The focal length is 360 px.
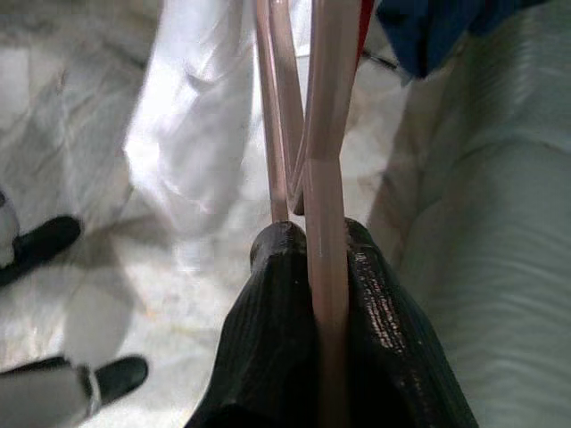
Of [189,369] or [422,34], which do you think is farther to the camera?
[189,369]

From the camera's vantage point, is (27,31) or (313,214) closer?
(313,214)

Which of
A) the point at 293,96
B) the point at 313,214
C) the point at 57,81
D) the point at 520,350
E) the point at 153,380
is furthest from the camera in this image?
the point at 57,81

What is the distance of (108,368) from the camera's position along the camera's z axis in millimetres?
658

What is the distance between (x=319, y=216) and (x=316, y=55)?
28 millimetres

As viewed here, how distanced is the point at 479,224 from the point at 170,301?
0.57 meters

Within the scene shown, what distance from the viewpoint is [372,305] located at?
6.1 cm

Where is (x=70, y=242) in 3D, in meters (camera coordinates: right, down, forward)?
(-0.430, 0.065, 0.721)

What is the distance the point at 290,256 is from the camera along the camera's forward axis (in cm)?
7.1

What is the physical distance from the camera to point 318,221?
0.220 feet

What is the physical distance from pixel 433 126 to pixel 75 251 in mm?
931

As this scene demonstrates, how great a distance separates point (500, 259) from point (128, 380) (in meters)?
0.65

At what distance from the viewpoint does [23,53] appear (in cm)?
86.3

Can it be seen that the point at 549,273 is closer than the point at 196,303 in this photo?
Yes

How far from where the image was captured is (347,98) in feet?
0.21

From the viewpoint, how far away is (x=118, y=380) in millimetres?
647

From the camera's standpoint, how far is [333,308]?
2.46 inches

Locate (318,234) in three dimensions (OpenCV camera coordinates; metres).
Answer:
(0.006, 0.004, 0.067)

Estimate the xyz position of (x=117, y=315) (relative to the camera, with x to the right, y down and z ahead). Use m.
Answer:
(-0.324, 0.203, 0.699)

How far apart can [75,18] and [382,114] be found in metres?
0.83

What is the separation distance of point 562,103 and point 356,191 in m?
0.44

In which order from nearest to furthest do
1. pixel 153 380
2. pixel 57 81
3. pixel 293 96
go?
pixel 293 96 < pixel 153 380 < pixel 57 81

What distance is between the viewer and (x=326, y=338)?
6.2 centimetres
